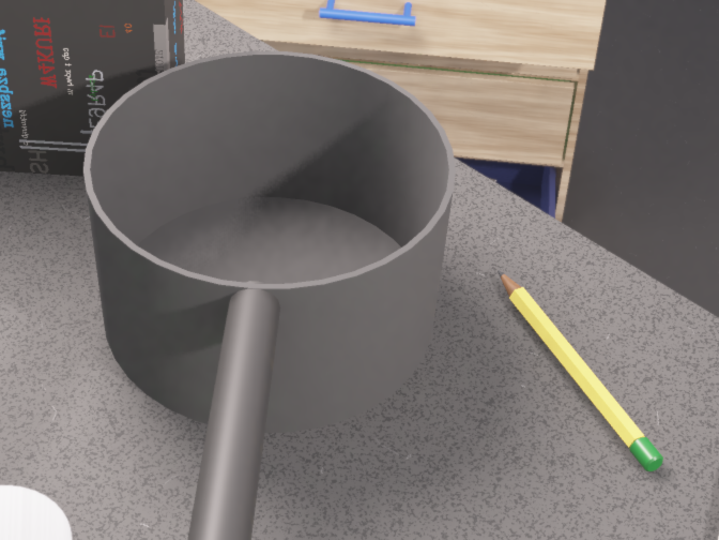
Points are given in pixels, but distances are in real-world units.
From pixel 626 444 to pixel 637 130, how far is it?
173.9cm

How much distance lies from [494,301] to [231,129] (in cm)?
16.1

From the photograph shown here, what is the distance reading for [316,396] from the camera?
71.5 centimetres

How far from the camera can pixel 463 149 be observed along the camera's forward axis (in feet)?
6.88

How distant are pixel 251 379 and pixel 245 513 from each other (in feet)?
0.24

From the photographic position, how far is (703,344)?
782 mm

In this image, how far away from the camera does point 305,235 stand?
0.82 metres

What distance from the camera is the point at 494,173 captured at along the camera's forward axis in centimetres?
228.1

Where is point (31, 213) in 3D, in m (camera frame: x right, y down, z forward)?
(-0.173, -0.030, 0.830)

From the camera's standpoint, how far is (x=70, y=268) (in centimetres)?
80.1

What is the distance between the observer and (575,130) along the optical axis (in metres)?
2.07

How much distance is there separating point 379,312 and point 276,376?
2.13 inches

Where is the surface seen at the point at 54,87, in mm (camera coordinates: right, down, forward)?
(-158, -94, 813)

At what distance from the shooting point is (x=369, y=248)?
0.82 meters

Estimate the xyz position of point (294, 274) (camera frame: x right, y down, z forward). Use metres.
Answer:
(-0.033, 0.002, 0.799)

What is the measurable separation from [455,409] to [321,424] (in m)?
0.06

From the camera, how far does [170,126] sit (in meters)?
0.79

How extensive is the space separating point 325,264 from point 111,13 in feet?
0.54
